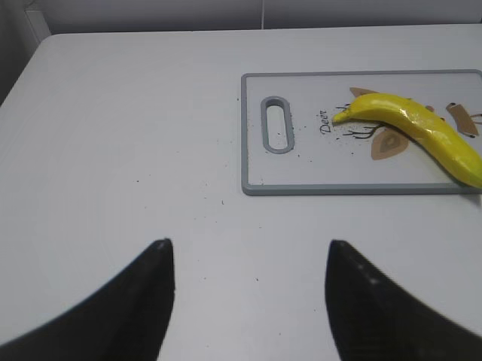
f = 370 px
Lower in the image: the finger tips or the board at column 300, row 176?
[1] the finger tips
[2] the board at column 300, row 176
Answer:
[1]
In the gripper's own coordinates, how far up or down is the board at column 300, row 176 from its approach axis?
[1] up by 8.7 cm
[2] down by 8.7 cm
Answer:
[2]
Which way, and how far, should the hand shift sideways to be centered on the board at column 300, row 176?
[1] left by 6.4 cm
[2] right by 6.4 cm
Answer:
[2]
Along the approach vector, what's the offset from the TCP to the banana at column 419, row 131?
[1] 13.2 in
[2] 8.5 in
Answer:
[1]
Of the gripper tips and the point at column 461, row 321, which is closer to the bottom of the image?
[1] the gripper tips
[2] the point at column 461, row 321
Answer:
[2]
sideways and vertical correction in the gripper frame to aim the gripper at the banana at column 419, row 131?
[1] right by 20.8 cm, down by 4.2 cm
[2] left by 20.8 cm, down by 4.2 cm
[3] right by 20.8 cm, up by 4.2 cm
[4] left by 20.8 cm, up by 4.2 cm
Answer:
[1]
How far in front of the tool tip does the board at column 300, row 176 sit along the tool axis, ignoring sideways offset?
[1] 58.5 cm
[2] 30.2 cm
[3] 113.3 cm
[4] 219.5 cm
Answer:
[2]
